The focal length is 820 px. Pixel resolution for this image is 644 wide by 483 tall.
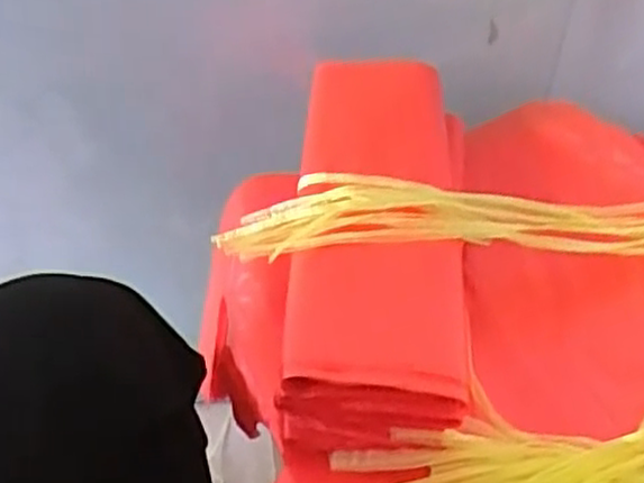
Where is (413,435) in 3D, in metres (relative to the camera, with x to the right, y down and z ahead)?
(0.056, 0.120, 0.507)

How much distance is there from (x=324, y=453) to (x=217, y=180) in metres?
0.704

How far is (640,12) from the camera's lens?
2.700 feet

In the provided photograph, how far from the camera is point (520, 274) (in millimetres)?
618

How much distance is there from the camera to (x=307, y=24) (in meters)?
0.879

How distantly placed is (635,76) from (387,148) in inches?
11.71

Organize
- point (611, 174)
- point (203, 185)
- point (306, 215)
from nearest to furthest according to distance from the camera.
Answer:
1. point (306, 215)
2. point (611, 174)
3. point (203, 185)

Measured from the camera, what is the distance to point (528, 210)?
0.632 metres

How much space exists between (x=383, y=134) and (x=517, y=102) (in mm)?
171

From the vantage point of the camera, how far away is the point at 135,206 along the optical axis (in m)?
1.233

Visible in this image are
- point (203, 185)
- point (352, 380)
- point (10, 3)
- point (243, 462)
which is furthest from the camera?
point (203, 185)

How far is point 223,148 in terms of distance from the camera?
1107mm

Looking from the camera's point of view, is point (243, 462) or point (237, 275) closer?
point (237, 275)

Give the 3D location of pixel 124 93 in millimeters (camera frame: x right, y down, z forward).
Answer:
(-255, -191, 1046)

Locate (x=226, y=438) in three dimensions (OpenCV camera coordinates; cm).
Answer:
(-12.0, 24.7, 101.9)

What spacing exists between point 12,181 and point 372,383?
873mm

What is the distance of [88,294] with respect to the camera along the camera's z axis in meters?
0.568

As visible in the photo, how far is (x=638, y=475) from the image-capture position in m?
0.496

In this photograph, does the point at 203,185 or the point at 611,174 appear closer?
the point at 611,174

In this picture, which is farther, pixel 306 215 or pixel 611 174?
pixel 611 174

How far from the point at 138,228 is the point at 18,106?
0.914ft

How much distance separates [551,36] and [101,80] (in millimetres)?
544

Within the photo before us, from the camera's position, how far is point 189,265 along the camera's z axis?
131.6cm
